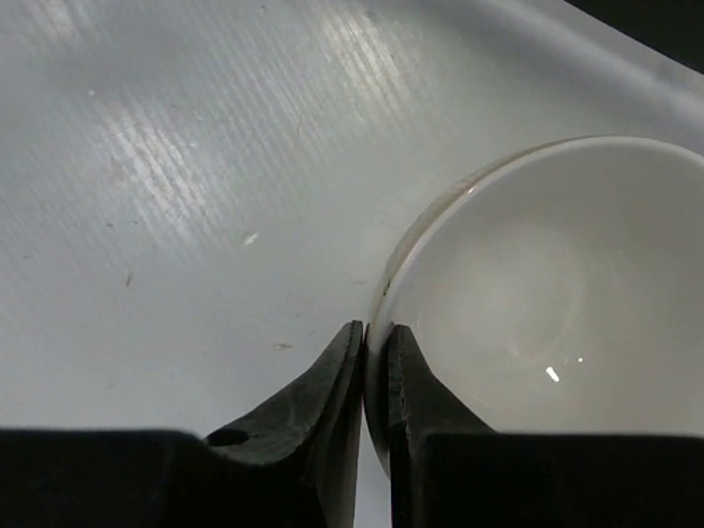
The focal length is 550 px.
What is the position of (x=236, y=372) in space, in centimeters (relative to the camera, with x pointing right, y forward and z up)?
(-4.1, 20.2, -3.9)

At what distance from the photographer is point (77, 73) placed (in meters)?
0.190

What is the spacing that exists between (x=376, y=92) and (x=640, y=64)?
9.6 centimetres

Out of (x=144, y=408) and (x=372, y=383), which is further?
(x=144, y=408)

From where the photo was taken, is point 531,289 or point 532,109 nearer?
point 531,289

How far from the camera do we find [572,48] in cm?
19.0

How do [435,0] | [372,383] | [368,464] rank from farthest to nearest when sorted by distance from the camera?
[435,0]
[372,383]
[368,464]

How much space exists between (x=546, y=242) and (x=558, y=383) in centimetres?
4.7

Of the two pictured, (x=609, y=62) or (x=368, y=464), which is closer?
(x=368, y=464)

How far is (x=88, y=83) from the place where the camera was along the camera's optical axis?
191mm

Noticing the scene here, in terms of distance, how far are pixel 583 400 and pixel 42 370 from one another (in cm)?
18.6

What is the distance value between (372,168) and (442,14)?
59 mm

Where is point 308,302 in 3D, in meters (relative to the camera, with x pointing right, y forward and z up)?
(-0.015, 0.200, -0.014)

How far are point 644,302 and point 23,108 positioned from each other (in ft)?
0.694

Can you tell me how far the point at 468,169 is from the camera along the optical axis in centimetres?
19.5

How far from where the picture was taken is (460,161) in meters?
0.195

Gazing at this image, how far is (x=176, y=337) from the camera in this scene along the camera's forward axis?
7.89 inches

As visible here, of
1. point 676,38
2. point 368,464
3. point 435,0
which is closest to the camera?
point 368,464

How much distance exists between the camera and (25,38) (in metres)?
0.189

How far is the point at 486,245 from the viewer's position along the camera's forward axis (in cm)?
15.8

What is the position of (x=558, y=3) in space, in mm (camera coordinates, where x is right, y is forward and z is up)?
(72, 185, 91)

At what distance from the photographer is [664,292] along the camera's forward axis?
157mm

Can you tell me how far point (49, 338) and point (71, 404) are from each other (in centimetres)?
2.5
